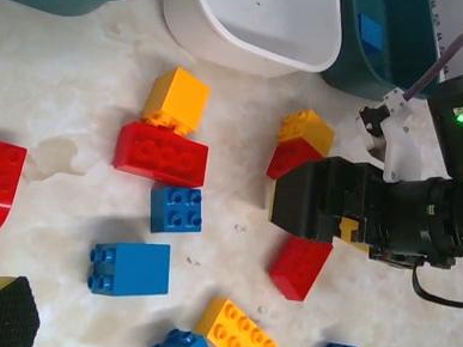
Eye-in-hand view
Is the blue brick at (123, 268) lost if only the left half of the frame is kept?
[a] yes
[b] no
b
If the picture were mirrored top-to-bottom, would the yellow brick at (177, 98) then sit nearer the bottom edge than the blue brick at (123, 268)?
[a] yes
[b] no
a
